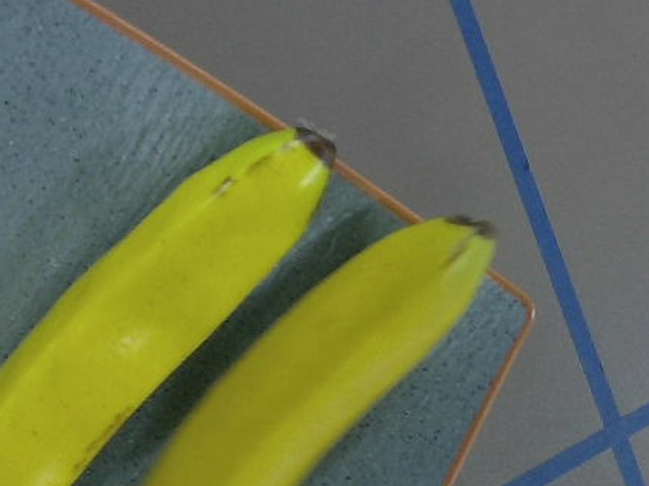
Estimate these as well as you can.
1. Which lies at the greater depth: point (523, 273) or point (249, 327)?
Point (523, 273)
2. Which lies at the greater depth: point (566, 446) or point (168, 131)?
Point (566, 446)
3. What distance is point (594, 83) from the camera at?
13.7 in
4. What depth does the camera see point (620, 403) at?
13.5 in
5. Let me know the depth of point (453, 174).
12.7 in
